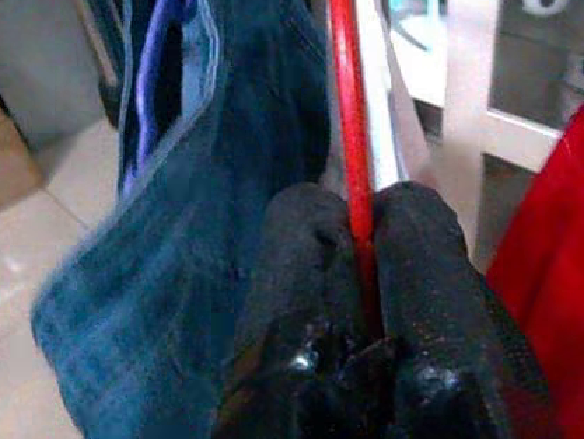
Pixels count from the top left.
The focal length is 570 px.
Prompt: Am I right that the point at (527, 140) is closer to the camera than the point at (157, 7), or not? Reply YES or NO.
Response: NO

Prompt: Is the distance from the camera to the point at (468, 97) smaller than the distance from the camera to the point at (374, 313)? Reply YES or NO.
Response: NO

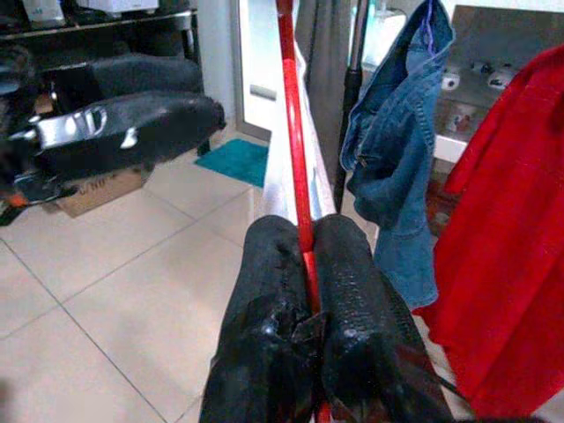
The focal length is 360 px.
Prompt: Am I right that the point at (348, 128) is closer to the camera than the point at (30, 114), or not? Reply YES or NO.
Response: NO

Prompt: Is the distance from the camera to the point at (422, 355) smaller than the distance from the camera to the point at (33, 19)? Reply YES or NO.
Response: YES

